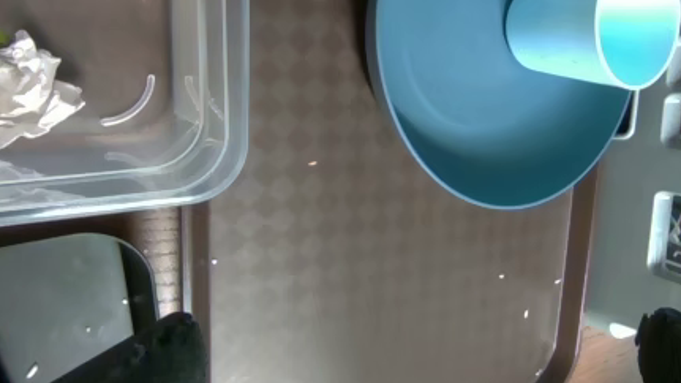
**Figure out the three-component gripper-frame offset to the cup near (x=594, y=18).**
92 mm right, 19 mm up, 199 mm forward

